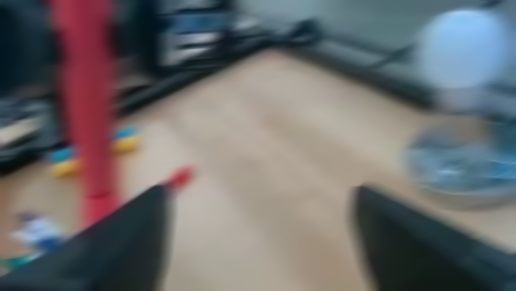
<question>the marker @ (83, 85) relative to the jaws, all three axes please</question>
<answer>0.059 m to the left, 0.026 m up and 0.041 m forward to get there.</answer>
